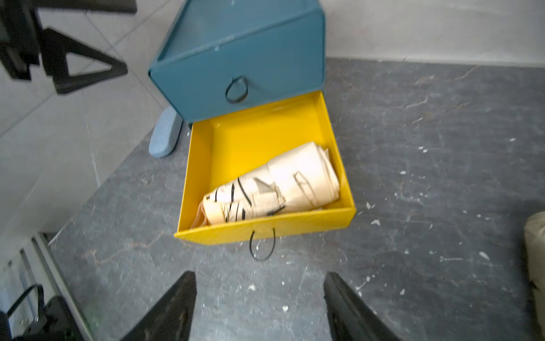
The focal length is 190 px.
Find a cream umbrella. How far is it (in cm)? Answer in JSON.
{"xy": [280, 184], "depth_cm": 20.9}
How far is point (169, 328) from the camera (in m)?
0.06
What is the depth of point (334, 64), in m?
0.48
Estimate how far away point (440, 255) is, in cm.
23.9
